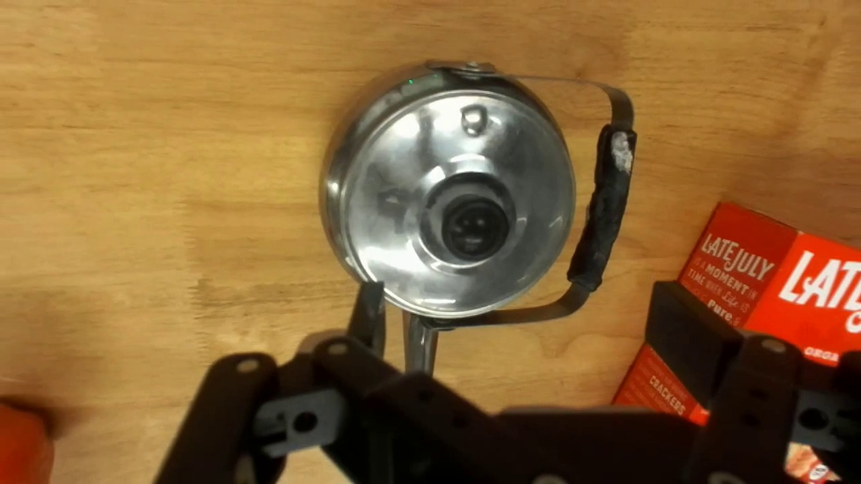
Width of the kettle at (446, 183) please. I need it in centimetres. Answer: ~13.0 cm.
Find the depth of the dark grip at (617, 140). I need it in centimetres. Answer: ~20.6 cm.
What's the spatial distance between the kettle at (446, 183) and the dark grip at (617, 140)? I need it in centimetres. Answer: ~7.6 cm.
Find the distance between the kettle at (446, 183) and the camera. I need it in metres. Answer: ~0.190 m.
